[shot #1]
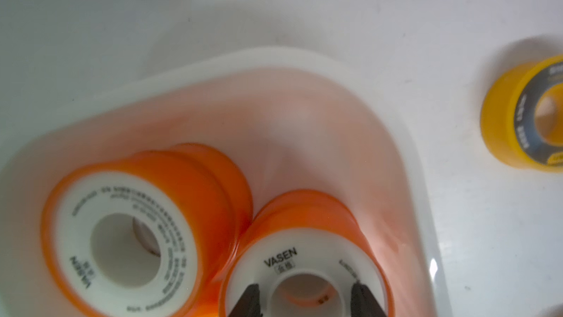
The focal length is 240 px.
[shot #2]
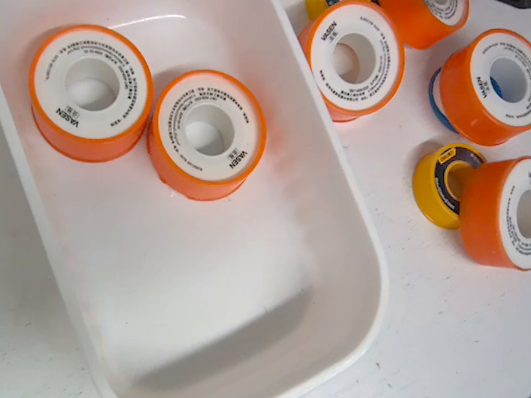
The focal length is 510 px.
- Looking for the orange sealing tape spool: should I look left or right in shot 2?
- left
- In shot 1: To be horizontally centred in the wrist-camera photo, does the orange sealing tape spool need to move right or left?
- right
